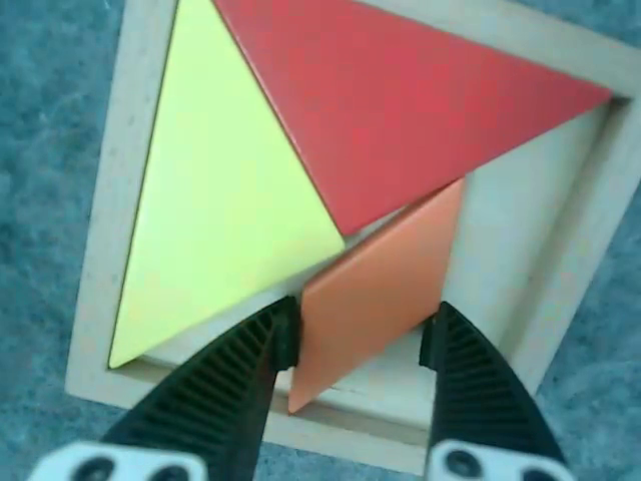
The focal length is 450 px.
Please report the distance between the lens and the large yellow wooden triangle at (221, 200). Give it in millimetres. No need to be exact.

112 millimeters

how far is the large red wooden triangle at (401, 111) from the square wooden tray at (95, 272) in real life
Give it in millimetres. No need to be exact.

86 millimeters

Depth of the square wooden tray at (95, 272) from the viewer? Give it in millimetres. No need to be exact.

115 millimeters

